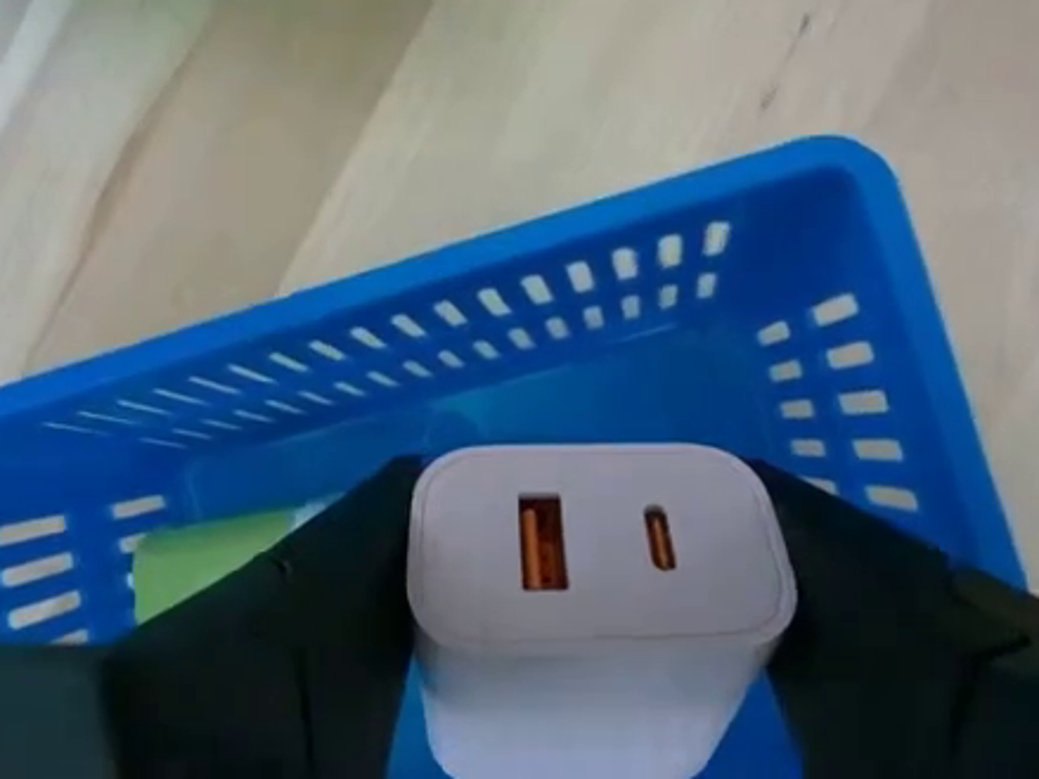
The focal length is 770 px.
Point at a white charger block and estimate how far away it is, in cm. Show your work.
Position in the image: (588, 673)
Endpoints: (415, 612), (791, 612)
Apparent size = 791 - 415 = 376 px
Physical size: about 3.9 cm
Distance = focal length * physical size / apparent size = 770 * 3.9 / 376 = 8.0 cm
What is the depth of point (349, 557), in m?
0.074
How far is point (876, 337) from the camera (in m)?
0.103
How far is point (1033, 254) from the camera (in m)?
0.142
